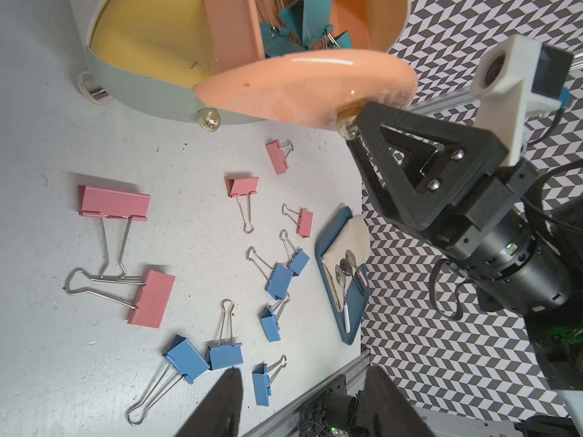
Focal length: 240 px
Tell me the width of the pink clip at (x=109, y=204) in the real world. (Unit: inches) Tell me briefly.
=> Somewhere near 1.0 inches.
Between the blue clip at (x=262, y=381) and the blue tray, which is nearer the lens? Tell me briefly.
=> The blue clip is in front.
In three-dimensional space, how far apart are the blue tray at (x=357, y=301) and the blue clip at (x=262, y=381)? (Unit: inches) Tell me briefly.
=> Best guess: 17.0 inches.
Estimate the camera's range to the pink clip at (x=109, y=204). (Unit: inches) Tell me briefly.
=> About 8.9 inches.
